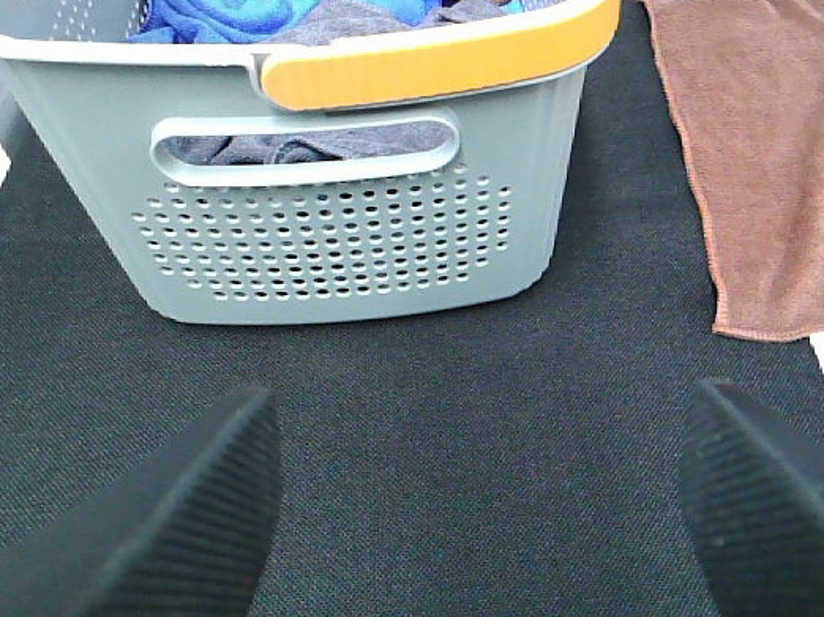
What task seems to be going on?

It looks like cloths are being put into or taken out of a laundry basket.

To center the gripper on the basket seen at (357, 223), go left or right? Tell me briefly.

Left.

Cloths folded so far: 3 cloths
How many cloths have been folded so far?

So far, 3 cloths have been folded.

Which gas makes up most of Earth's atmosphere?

Nitrogen

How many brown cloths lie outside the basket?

One brown cloth

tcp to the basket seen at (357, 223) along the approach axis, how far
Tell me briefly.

Still 22.4 centimeters.

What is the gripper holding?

The gripper isn't holding anything.

